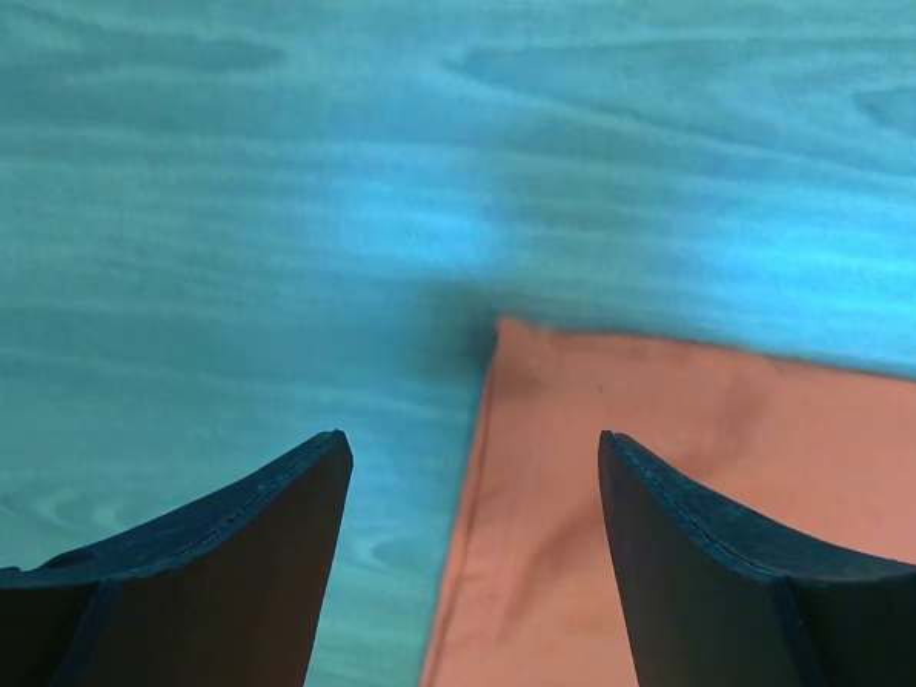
| fingertip-to-orange cloth at (866, 461) distance | 14 cm |
